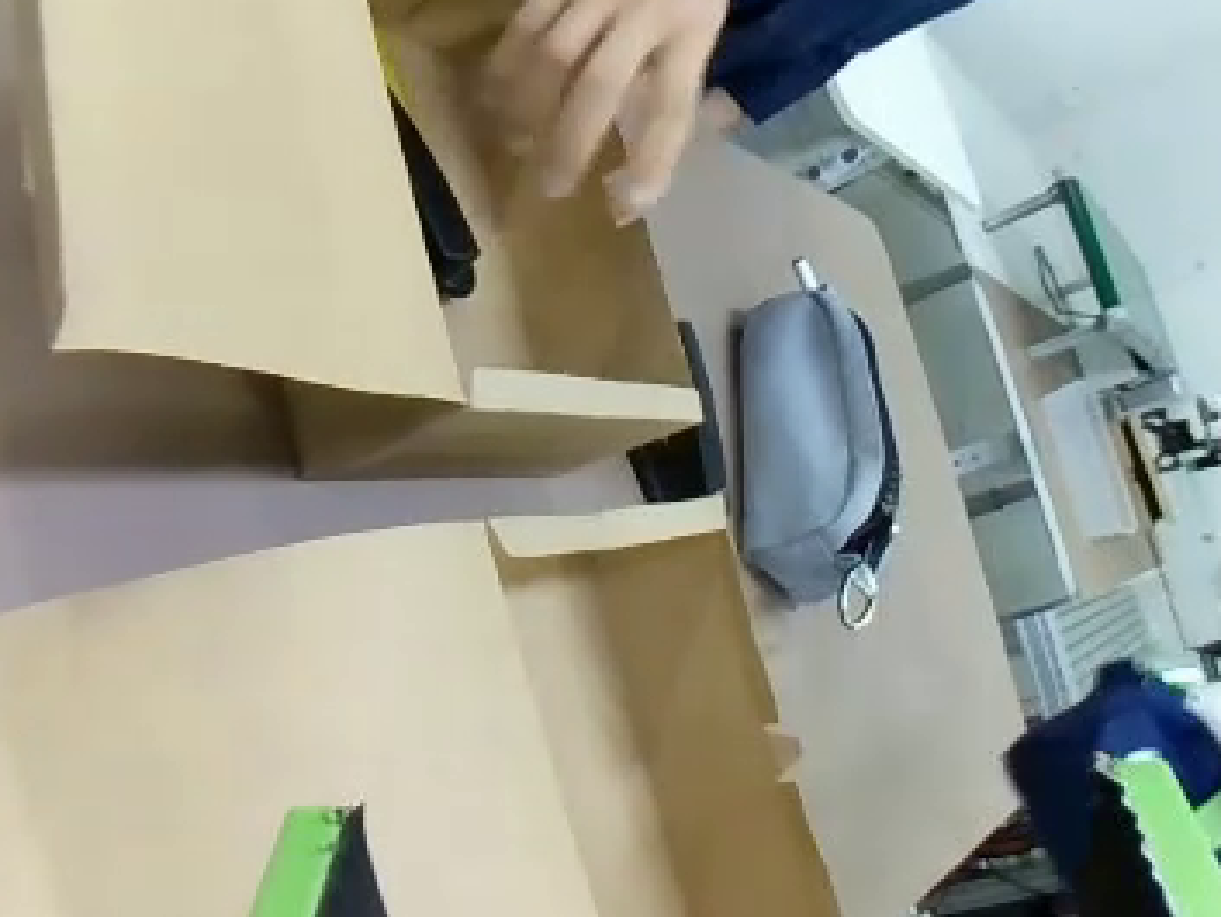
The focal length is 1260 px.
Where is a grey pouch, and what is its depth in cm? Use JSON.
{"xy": [821, 465], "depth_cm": 76.3}
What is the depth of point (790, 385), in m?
0.798
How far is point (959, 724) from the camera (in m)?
1.021
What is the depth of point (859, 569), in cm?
83.0
